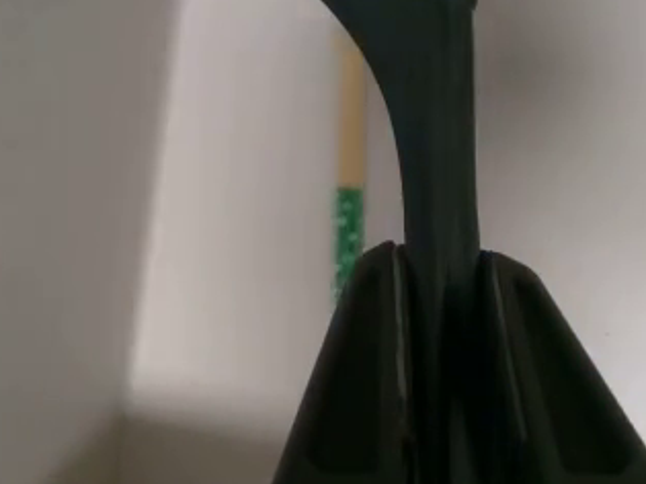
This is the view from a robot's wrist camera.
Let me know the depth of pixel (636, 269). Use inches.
12.8 inches
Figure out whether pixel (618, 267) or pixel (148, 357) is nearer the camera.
pixel (618, 267)
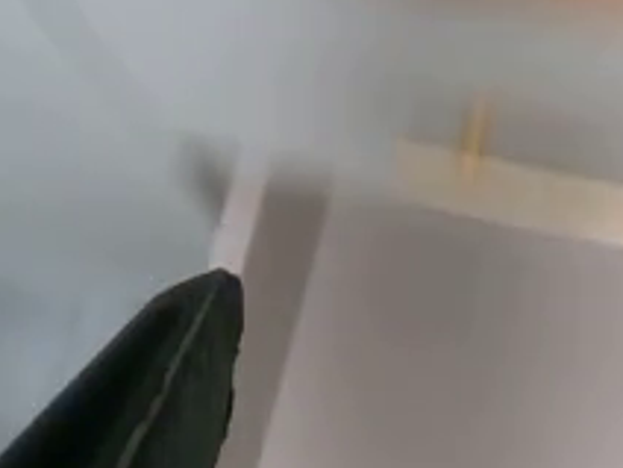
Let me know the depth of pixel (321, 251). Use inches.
25.6 inches
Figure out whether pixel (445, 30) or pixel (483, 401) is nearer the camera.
pixel (445, 30)
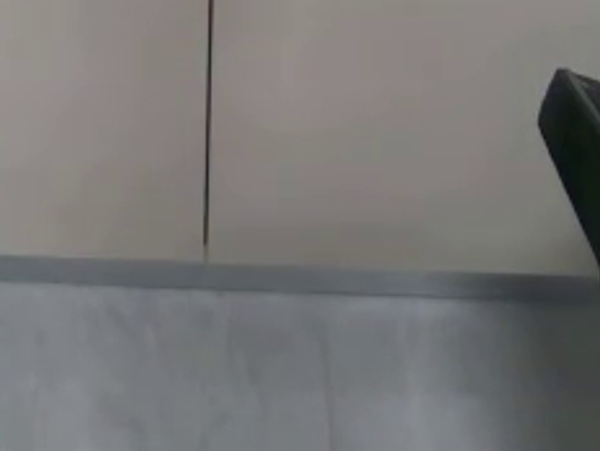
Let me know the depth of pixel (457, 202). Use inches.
30.2 inches
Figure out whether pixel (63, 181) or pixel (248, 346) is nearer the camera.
pixel (63, 181)
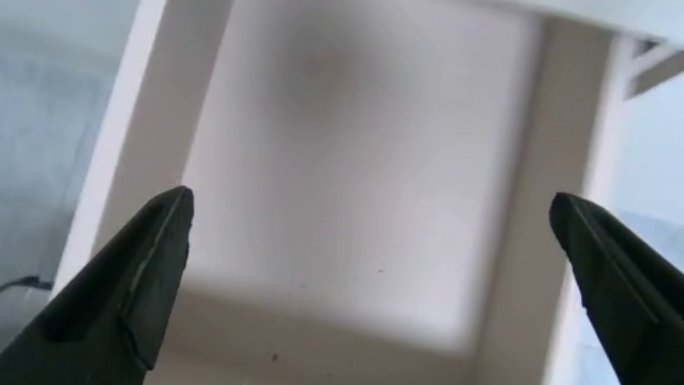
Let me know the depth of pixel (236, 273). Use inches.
17.8 inches
